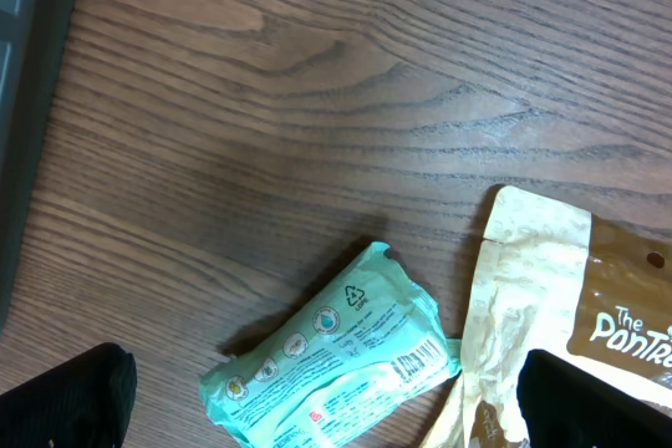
Suppose the robot spins its wrist half a turn around the camera's viewing axis. Would the tan paper pouch then appear left or right of the teal packet near (360, 352)? left
In pixel coordinates, is x of the teal packet near (360, 352) minus x of the tan paper pouch negative or positive? negative
